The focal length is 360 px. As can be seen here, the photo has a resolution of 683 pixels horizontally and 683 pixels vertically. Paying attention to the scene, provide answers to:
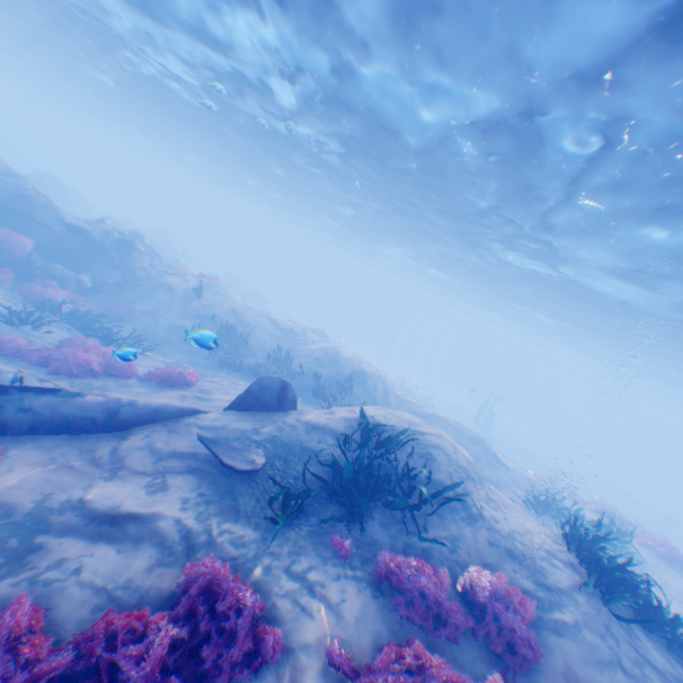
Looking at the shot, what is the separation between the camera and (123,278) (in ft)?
62.4

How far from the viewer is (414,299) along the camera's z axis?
2842 inches

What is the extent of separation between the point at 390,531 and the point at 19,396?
296 inches

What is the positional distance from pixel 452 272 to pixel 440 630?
107 feet

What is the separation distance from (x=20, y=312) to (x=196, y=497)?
11391 millimetres

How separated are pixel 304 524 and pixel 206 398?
501 centimetres

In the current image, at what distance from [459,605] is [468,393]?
251 feet

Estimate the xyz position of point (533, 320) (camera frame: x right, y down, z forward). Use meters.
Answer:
(20.75, -2.24, 38.69)

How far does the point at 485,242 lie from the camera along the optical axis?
74.8ft

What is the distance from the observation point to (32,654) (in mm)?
3545

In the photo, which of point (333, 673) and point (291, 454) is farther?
point (291, 454)

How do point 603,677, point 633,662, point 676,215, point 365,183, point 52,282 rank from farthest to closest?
point 365,183, point 52,282, point 676,215, point 633,662, point 603,677

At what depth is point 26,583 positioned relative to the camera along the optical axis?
437 cm

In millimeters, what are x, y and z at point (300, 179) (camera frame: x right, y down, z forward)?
(-3201, -12678, 28437)

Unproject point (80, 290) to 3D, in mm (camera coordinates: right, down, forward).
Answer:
(-12057, -2370, 16835)

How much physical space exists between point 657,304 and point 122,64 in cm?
3433

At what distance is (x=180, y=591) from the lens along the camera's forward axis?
4.34 meters

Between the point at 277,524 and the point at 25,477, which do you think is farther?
the point at 25,477

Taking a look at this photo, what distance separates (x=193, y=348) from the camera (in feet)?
56.8

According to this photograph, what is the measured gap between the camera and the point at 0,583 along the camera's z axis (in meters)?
4.33

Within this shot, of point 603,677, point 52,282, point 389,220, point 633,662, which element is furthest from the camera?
point 389,220

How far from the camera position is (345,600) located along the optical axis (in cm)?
508

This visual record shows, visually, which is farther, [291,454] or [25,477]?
[291,454]
